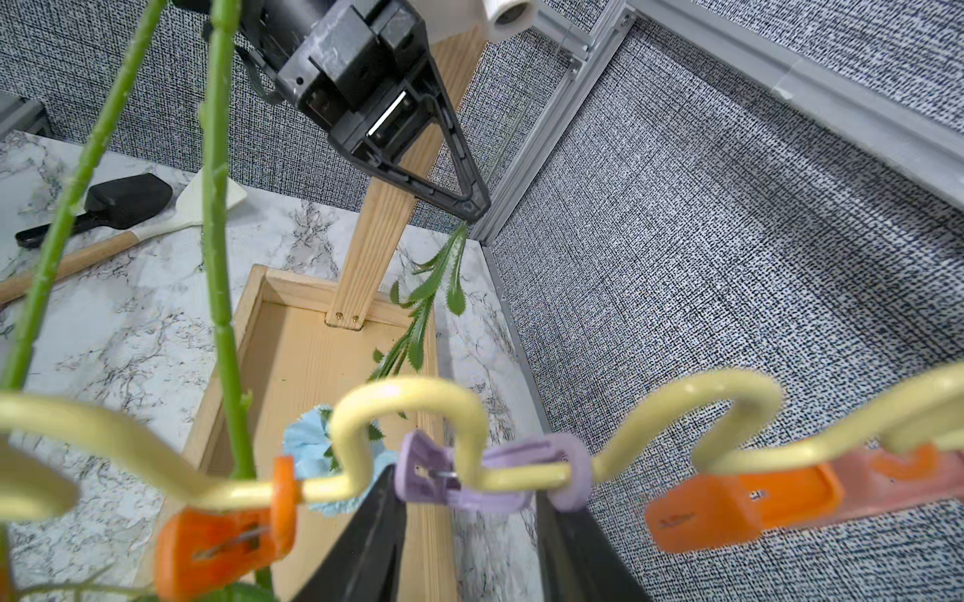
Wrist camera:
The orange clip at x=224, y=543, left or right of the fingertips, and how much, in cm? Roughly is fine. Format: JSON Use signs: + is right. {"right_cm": -6}
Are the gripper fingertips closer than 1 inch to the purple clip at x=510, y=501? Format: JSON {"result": true}
